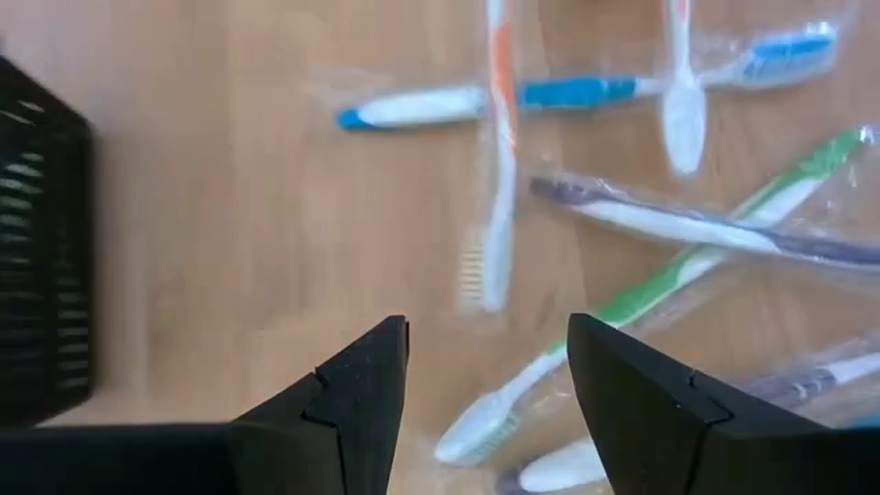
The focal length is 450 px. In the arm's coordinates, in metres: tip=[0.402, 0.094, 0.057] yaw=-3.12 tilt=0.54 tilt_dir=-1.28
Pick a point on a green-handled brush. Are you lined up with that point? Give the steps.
Green-handled brush: at (646, 288)
Spot straight below the gripper: (496, 329)
Gap right in the picture ~ 0.053 m
Gap up in the picture ~ 0.014 m
Picture right, in the arm's axes = (cos(yaw), sin(yaw)) = (cos(-3.12), sin(-3.12)) = (-1.000, -0.022)
Picture up, in the arm's axes = (-sin(yaw), cos(yaw)) = (0.022, -1.000)
Move = gap right * picture right + gap up * picture up = 0.053 * (-1.000, -0.022) + 0.014 * (0.022, -1.000) = (-0.053, -0.015) m
Target = tip + move = (0.402, 0.094) + (-0.053, -0.015) = (0.349, 0.079) m
Length of the move = sqrt((-0.053)**2 + (-0.015)**2) = 0.055 m
Lined up (within 0.02 m)? 0.055 >= 0.02, so no
